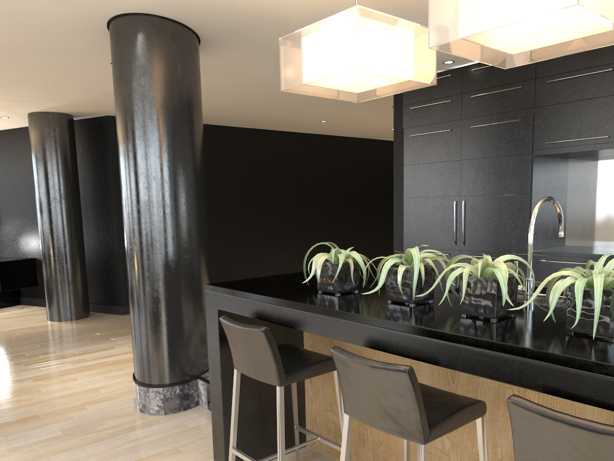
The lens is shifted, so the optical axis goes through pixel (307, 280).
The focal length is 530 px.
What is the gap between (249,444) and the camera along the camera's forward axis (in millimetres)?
2989

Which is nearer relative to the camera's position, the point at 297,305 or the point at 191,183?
the point at 297,305

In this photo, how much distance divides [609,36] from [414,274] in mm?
1145

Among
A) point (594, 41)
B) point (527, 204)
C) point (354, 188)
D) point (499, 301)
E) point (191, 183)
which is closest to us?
point (499, 301)

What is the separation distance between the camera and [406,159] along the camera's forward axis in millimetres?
5588

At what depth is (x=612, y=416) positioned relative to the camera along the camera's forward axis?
188cm

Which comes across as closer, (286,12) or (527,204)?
(286,12)

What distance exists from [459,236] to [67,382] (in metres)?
3.87

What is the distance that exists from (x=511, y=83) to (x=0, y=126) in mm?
7168

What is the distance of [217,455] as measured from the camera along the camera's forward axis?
2951mm

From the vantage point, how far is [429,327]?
1746 mm

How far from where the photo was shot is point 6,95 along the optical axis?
19.0ft

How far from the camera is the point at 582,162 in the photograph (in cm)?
490

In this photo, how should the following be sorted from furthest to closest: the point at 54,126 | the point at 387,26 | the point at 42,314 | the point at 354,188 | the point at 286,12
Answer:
1. the point at 354,188
2. the point at 42,314
3. the point at 54,126
4. the point at 286,12
5. the point at 387,26

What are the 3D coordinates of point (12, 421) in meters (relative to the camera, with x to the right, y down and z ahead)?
(-2.10, 1.00, 3.78)

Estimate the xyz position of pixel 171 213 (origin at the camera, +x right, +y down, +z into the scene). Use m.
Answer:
(-0.95, -0.47, 3.69)

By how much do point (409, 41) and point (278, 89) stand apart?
141 inches

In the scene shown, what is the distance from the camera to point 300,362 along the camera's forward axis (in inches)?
99.3

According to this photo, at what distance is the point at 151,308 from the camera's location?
3725mm

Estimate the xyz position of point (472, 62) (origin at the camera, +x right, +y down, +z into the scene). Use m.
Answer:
(1.53, -2.01, 4.87)

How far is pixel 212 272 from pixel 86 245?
1.88m

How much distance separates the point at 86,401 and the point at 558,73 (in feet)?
15.1
